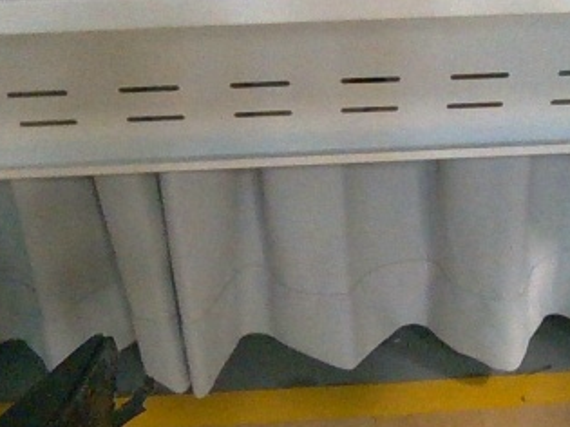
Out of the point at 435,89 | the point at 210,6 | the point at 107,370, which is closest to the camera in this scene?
the point at 107,370

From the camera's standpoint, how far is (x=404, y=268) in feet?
2.550

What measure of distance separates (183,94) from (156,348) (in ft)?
0.989

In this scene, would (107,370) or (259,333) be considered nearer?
(107,370)

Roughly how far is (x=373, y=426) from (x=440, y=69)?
0.395 m

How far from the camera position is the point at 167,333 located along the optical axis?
732 millimetres

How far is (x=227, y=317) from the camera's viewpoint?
751 mm

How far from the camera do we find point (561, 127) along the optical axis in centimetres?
56.7

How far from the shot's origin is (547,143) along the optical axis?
58.8 cm

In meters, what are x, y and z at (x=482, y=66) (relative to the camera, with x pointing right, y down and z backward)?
(0.147, -0.110, -0.526)

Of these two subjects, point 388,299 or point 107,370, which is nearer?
point 107,370

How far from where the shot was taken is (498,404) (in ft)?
2.482

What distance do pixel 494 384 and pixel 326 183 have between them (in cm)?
29.7

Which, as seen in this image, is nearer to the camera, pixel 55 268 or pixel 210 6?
pixel 210 6

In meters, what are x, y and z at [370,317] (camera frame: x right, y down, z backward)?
(0.089, 0.108, -0.756)

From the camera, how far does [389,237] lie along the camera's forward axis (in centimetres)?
75.5

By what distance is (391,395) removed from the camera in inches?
30.41

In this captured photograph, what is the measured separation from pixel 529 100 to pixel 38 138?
1.271 feet

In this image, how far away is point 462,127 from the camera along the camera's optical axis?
57.6 centimetres

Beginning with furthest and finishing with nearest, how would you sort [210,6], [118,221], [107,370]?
[118,221], [210,6], [107,370]

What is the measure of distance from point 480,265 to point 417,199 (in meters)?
0.092

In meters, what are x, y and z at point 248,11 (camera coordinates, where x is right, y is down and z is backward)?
(-0.020, -0.110, -0.390)

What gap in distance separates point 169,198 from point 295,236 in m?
0.137
